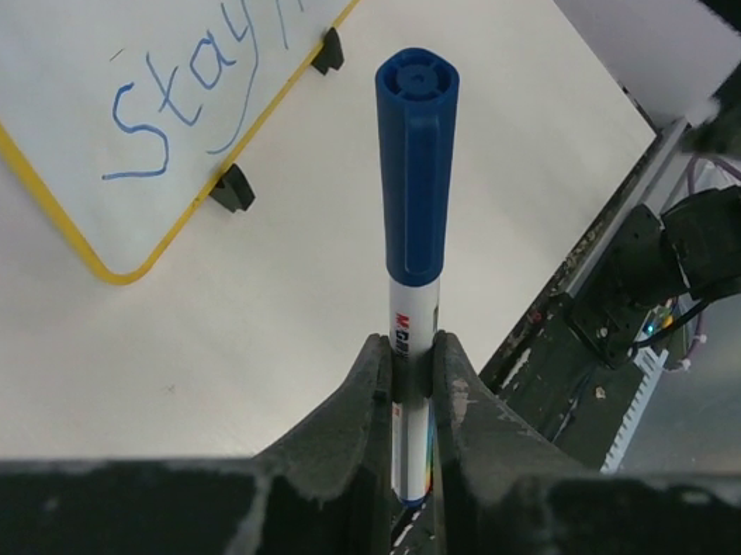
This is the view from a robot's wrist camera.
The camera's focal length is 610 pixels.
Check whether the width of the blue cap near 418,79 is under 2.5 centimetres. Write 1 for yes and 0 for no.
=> 1
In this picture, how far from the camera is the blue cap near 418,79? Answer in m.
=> Approximately 0.09 metres.
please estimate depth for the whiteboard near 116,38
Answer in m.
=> Looks like 0.27 metres.
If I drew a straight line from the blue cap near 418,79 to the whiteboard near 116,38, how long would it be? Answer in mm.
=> About 243 millimetres apart.
